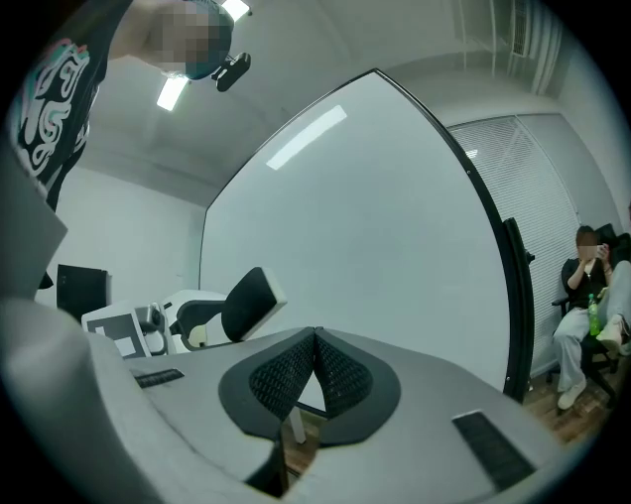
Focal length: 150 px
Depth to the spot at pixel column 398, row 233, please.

The depth is 21.3 cm.

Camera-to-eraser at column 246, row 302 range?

I'd say 15.5 cm.

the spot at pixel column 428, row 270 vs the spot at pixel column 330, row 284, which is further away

Farther: the spot at pixel column 330, row 284

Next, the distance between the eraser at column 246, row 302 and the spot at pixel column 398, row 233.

Straight line: 22.9 cm.

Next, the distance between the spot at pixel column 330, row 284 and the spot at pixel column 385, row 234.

Roughly 12.7 cm.

